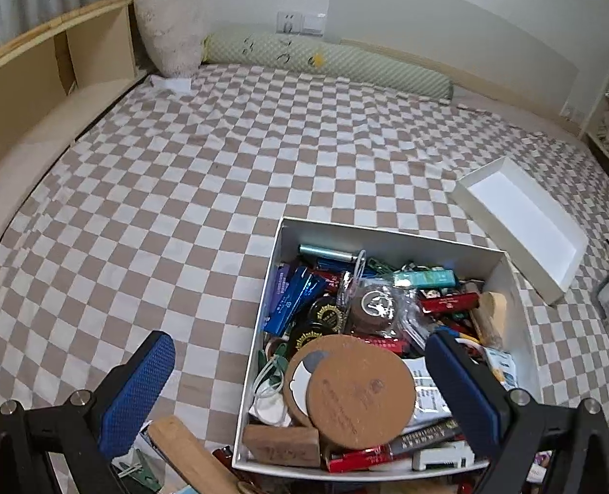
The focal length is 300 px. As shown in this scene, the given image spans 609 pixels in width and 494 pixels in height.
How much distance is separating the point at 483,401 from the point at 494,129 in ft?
3.554

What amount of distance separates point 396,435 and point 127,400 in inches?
8.82

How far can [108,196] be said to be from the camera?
0.453 meters

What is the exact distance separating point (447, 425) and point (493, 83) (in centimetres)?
131.1

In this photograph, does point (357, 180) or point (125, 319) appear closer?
point (125, 319)

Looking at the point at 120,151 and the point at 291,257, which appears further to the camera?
the point at 120,151

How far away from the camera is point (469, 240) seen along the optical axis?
50.7cm

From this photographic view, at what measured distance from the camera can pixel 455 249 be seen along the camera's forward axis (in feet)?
1.163

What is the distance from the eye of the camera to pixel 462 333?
308 mm

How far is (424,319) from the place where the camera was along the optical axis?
320 millimetres

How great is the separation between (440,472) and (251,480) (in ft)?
0.628

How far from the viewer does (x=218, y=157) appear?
0.559 metres

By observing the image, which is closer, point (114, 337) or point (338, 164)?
point (114, 337)

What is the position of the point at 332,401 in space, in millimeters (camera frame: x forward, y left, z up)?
(232, -25, -131)

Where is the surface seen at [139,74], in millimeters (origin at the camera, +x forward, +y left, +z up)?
(720, 513, 540)

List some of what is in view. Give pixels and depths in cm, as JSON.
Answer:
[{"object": "wooden comb", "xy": [212, 474], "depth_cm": 22.9}, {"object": "white box", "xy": [389, 244], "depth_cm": 36.1}, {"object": "teal tube", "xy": [425, 277], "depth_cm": 35.2}, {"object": "round cork coaster", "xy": [358, 392], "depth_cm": 23.6}, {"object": "red tube", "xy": [446, 303], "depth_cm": 32.4}, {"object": "checkered bed", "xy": [212, 167], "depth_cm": 54.0}]

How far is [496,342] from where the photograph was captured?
292 mm

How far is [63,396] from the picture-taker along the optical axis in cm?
24.3
